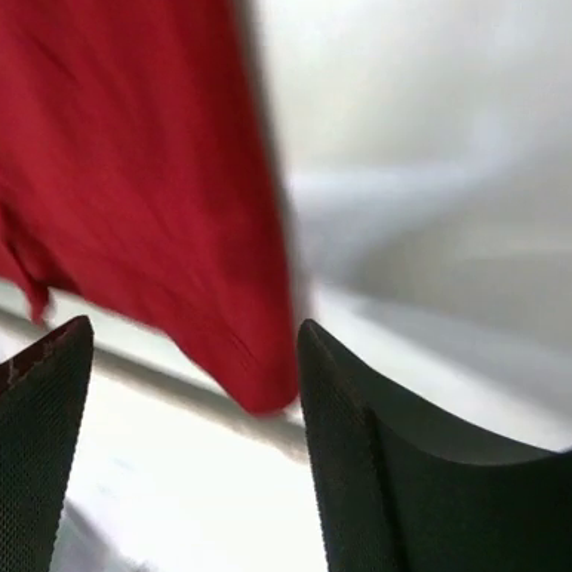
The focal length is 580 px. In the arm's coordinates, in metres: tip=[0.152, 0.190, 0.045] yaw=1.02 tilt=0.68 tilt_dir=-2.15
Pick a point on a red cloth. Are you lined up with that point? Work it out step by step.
Red cloth: at (36, 60)
Going straight down, the gripper lands at: (255, 268)
Error right in the picture ≈ -0.082 m
Error up in the picture ≈ 0.034 m
Picture right, in the arm's axes = (cos(yaw), sin(yaw)) = (cos(1.02), sin(1.02)) = (0.523, 0.852)
Picture up, in the arm's axes = (-sin(yaw), cos(yaw)) = (-0.852, 0.523)
Move = error right × picture right + error up × picture up = -0.082 × (0.523, 0.852) + 0.034 × (-0.852, 0.523) = (-0.072, -0.052) m
Target = tip + move = (0.152, 0.190) + (-0.072, -0.052) = (0.080, 0.138) m
Distance to move = √((-0.072)² + (-0.052)²) = 0.089 m
Lined up (within 0.02 m)? 0.089 ≥ 0.02, so no
